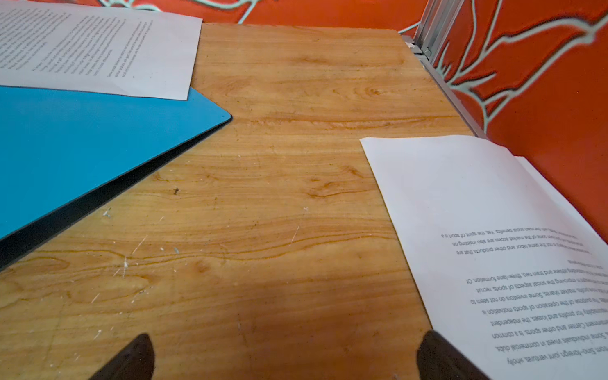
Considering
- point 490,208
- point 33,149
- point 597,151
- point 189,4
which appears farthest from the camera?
point 189,4

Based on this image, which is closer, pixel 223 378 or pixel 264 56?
pixel 223 378

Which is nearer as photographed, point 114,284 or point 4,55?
point 114,284

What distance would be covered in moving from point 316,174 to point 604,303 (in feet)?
0.70

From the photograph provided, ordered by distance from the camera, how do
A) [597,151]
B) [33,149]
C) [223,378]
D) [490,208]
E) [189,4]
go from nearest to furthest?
1. [223,378]
2. [33,149]
3. [490,208]
4. [597,151]
5. [189,4]

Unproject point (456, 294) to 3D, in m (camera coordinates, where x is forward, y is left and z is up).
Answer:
(0.186, -0.098, -0.064)

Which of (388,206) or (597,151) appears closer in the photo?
(388,206)

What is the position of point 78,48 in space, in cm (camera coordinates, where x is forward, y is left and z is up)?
(28.3, 24.4, 14.4)

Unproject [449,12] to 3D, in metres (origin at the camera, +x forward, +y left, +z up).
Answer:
(0.421, -0.213, 0.247)

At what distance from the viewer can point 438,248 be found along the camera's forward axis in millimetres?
205

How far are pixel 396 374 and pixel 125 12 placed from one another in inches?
18.74

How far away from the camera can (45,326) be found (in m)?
0.14

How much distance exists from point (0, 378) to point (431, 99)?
39.6cm

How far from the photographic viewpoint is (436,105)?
316mm

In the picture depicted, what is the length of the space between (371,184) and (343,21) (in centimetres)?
30.8

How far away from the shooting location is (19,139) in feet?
0.62

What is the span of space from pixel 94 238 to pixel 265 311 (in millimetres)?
120

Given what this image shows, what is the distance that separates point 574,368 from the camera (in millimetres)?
169

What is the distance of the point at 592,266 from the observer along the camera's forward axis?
21.9cm

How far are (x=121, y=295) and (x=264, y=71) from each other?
254 mm

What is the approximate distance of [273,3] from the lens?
1.294 feet

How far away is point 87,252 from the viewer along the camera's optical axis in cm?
16.6

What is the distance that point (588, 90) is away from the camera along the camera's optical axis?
0.27m
